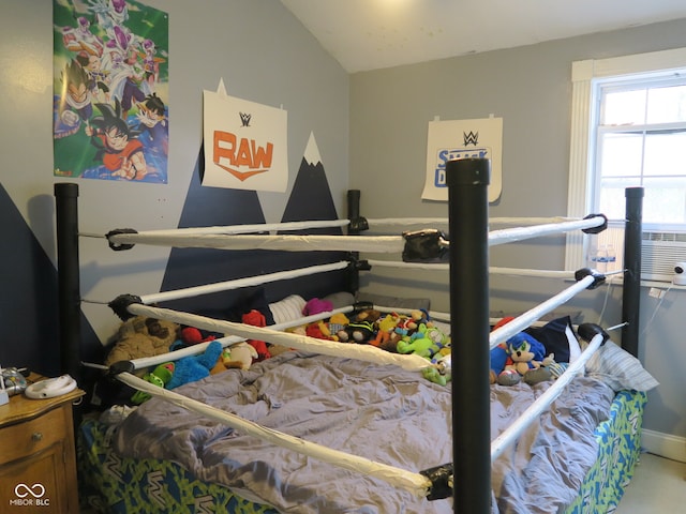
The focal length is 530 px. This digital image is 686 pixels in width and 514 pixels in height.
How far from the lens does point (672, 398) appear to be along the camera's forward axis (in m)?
2.30

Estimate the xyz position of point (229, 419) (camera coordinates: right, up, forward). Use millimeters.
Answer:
(-275, -395, 1287)

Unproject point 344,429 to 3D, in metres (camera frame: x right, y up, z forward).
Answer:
(0.00, -0.51, 1.57)

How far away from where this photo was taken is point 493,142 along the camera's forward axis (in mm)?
2607

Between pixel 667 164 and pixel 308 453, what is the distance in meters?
2.07

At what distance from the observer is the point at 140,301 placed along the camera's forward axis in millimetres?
1724

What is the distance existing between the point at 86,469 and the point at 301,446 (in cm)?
102

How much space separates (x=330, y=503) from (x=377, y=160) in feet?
6.97

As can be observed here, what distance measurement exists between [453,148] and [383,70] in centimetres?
62

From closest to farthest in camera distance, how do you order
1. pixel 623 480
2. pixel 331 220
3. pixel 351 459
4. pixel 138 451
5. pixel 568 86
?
pixel 351 459
pixel 138 451
pixel 623 480
pixel 568 86
pixel 331 220

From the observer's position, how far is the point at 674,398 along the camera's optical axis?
2299 mm

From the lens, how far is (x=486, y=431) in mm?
898

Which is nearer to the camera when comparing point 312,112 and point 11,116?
point 11,116

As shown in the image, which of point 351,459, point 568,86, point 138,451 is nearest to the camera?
point 351,459

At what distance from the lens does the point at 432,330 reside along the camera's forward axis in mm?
2396

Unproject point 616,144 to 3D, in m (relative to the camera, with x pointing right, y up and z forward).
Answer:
(1.24, 0.51, 2.40)

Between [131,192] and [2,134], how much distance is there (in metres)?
0.46

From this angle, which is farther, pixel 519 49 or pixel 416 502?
pixel 519 49

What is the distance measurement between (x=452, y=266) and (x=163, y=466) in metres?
1.07

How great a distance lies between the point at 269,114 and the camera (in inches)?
101

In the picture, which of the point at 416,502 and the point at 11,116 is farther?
the point at 11,116

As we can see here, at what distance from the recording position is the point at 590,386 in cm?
188

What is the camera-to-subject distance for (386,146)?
2947mm
